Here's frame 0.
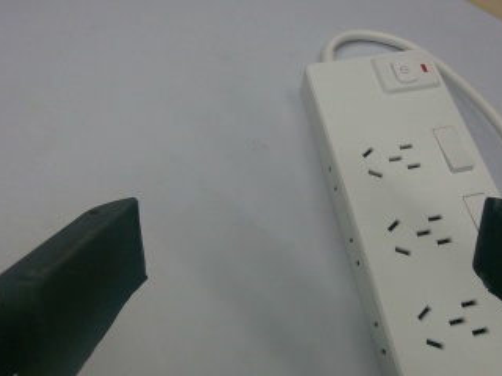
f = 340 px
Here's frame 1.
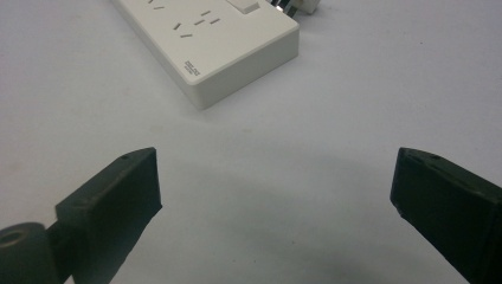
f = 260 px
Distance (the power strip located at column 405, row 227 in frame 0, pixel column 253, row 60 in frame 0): 15.8 cm
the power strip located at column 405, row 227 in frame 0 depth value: 17.1 cm
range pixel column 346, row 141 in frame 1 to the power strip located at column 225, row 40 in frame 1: 10.0 cm
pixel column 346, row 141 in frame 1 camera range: 15.2 cm
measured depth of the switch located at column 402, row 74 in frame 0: 20.7 cm
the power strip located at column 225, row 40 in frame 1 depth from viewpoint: 16.9 cm
